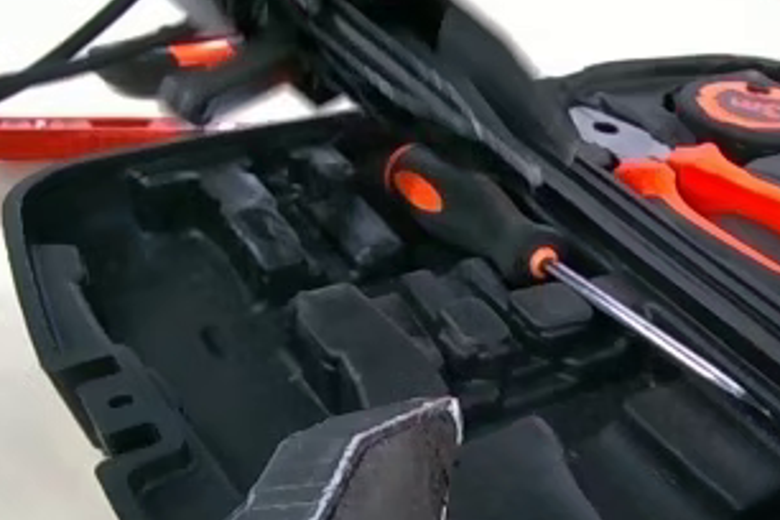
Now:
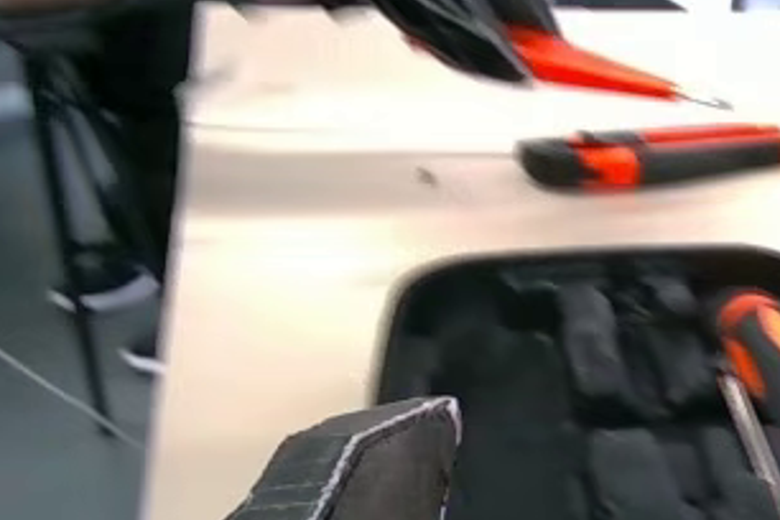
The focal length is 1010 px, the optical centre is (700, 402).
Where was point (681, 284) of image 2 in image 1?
[333, 150]
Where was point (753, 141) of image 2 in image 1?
hidden
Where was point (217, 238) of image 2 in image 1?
out of view
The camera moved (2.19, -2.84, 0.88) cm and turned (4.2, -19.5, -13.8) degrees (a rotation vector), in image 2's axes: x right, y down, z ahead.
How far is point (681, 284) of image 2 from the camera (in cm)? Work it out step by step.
In image 1: (333, 150)
Lens distortion: small
Without the rotation = (333, 150) rotated by (-4.2, 19.5, 13.8) degrees = (748, 203)
Disparity in y = 203 - 284 = -81 px
Pixels from centre = 203 - 402 = -199 px
Depth = (focal length · move down - pixels from centre · move ahead) / disparity = (1010 · (-2.84) - (-199) · 0.88) / (-81) = (-2868.4 - (-175.12)) / (-81) = -2693.28 / (-81) = 33.3 cm
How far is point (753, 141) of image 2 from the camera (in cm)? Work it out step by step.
In image 1: hidden, so can't triangulate
Estimated depth ≈ 48.2 cm
